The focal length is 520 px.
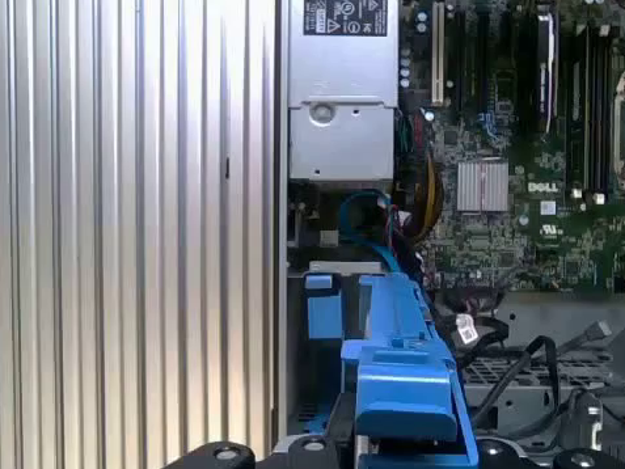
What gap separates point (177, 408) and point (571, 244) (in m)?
0.39

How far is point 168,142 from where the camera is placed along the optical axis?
491 millimetres

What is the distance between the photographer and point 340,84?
12.30 inches

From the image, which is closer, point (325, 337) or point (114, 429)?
point (325, 337)

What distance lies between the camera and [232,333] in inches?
19.23

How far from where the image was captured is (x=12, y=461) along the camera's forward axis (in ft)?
1.66

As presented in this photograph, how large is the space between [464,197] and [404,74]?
0.12 meters

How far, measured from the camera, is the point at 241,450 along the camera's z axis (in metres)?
0.11

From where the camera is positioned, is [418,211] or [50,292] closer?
[418,211]

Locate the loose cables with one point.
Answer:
(515,371)

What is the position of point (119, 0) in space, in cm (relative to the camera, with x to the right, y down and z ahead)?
(-17.6, -21.4, 49.4)

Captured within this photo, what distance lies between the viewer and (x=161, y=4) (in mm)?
491

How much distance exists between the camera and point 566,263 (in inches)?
17.31

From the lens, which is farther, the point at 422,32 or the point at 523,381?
the point at 422,32

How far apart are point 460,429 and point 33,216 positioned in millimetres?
494

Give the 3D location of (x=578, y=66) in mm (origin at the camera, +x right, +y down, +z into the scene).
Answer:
(221, -140, 417)

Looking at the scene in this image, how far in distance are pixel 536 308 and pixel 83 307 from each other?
0.42m

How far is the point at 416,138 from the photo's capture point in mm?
376
